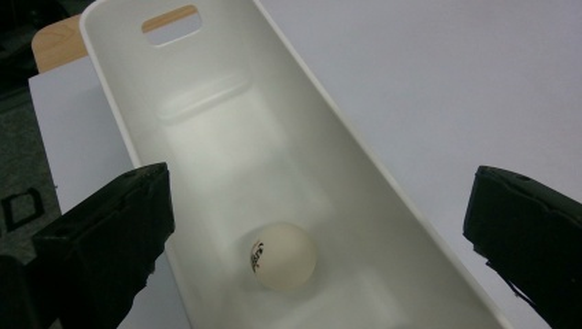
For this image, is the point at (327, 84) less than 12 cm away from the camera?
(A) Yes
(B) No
(B) No
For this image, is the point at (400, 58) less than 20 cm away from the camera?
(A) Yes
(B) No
(B) No
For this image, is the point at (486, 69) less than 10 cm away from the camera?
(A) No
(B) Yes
(A) No
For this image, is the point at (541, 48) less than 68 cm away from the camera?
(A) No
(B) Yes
(B) Yes
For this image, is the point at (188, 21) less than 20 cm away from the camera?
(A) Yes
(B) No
(B) No
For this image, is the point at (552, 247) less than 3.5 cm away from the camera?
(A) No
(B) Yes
(A) No
